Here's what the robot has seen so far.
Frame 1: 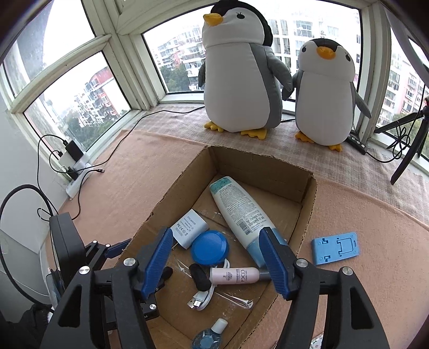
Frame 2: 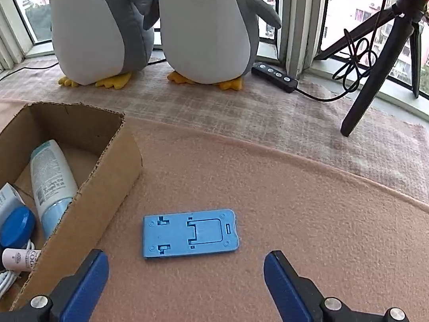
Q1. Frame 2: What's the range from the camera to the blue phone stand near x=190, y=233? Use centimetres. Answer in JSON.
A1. {"answer_cm": 19.3}

